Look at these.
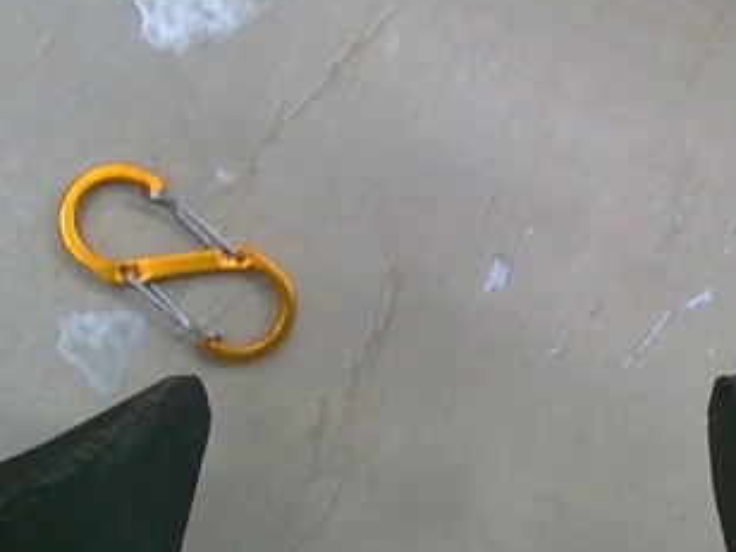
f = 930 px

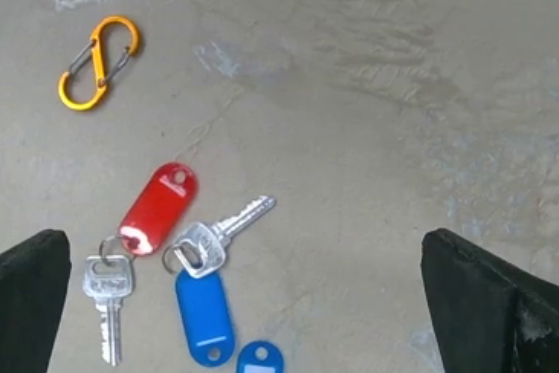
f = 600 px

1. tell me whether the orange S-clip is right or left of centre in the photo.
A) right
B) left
B
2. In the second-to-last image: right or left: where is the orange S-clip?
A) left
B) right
A
